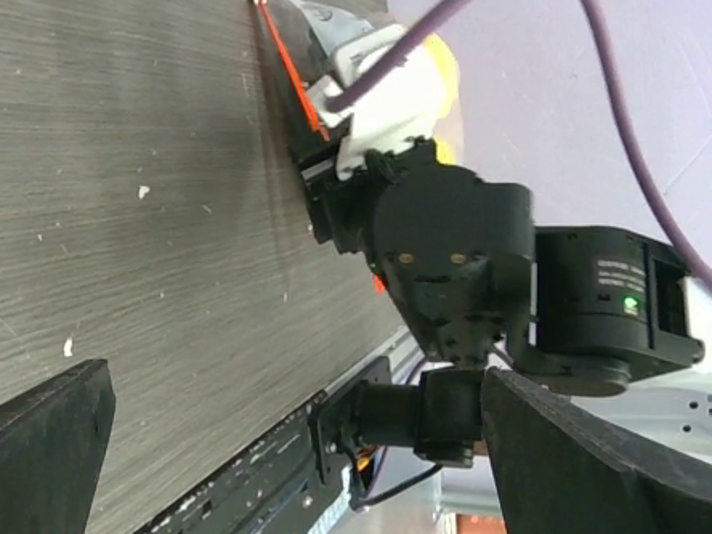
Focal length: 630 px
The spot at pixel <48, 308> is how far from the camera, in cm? Approximately 29.6cm
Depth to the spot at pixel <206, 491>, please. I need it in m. Approximately 0.407m
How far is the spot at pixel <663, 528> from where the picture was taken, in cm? Approximately 7.6cm
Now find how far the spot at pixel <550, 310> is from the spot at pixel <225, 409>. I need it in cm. Approximately 23.8cm
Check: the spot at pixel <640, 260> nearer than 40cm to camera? Yes
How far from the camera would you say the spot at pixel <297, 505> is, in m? Approximately 0.518m
